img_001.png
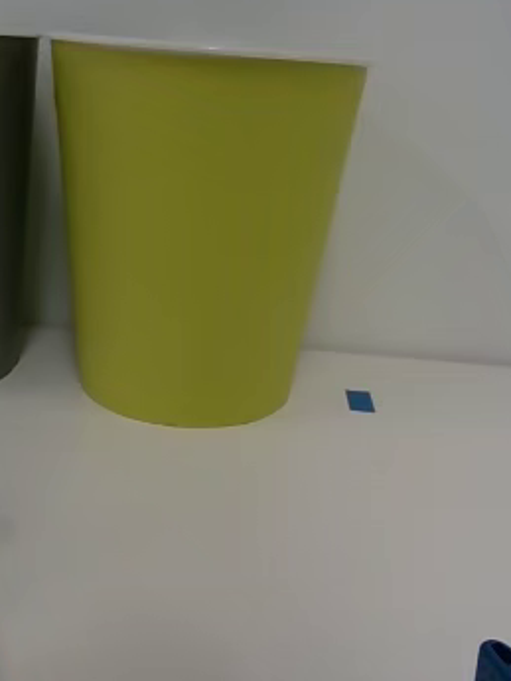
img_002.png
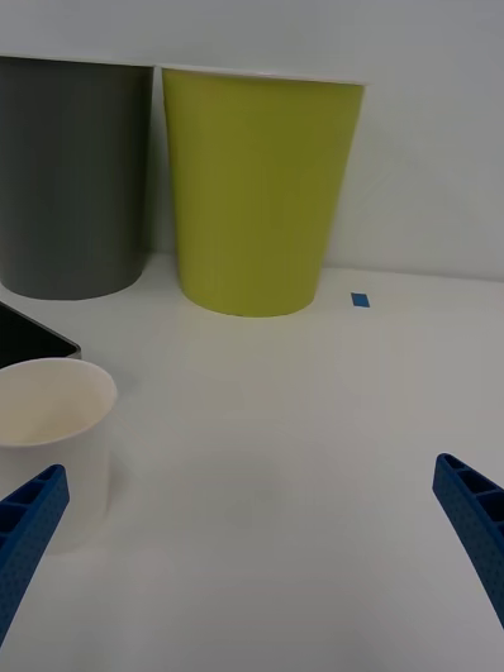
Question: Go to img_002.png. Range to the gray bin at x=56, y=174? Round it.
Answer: 45 centimetres

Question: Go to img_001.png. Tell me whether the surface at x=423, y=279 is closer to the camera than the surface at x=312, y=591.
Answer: no

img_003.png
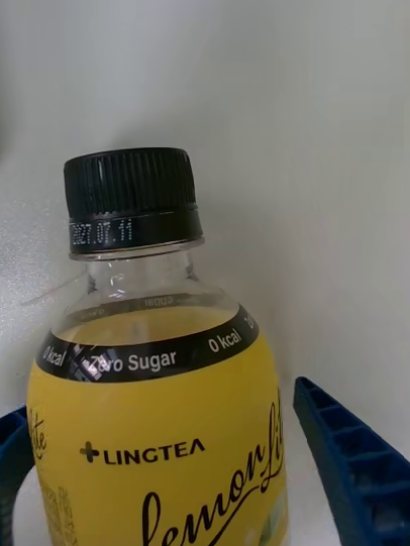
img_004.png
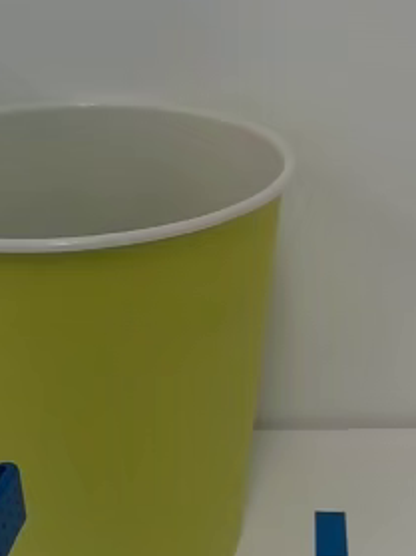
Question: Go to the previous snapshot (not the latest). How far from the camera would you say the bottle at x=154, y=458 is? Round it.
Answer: 7 centimetres

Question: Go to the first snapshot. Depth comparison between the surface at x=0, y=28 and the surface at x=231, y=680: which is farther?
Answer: the surface at x=0, y=28

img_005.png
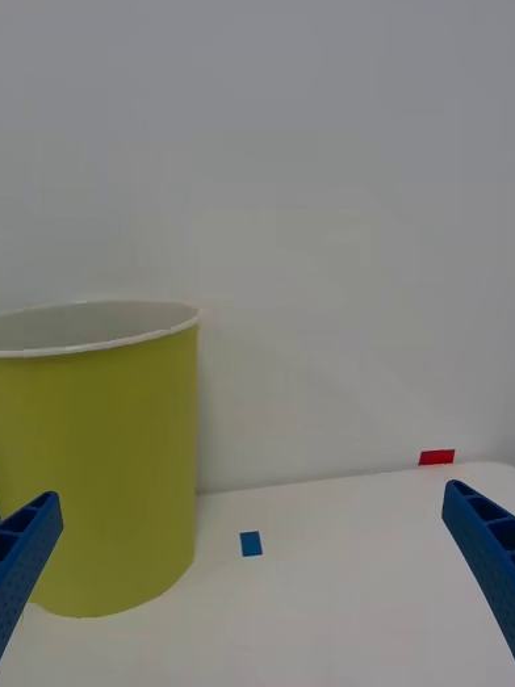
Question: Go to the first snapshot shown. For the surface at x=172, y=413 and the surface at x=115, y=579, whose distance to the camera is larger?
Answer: the surface at x=172, y=413

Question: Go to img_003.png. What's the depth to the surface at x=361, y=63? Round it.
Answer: 13 centimetres

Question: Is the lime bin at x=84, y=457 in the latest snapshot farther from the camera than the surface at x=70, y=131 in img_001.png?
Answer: no

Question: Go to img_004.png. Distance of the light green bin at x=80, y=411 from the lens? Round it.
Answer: 33 centimetres

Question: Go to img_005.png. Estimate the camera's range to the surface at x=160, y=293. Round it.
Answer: 53 centimetres

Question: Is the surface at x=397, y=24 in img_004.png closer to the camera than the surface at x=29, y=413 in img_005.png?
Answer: no

